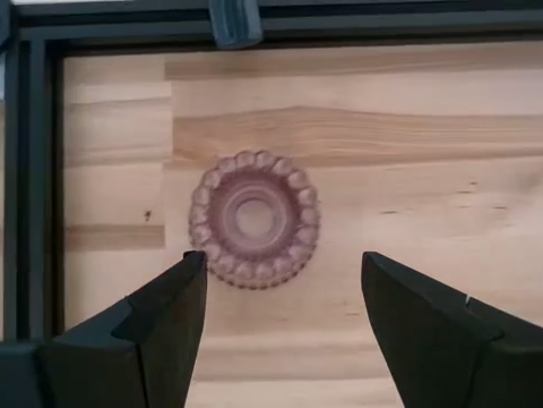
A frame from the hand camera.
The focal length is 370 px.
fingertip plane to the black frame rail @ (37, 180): 7.9 centimeters
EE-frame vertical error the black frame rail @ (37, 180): 0.6 centimeters up
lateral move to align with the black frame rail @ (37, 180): 11.9 centimeters left
